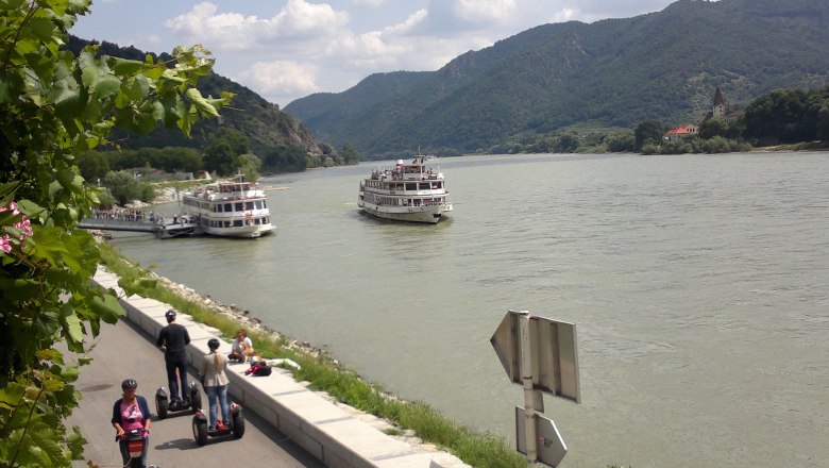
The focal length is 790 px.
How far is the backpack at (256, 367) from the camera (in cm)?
1000.0
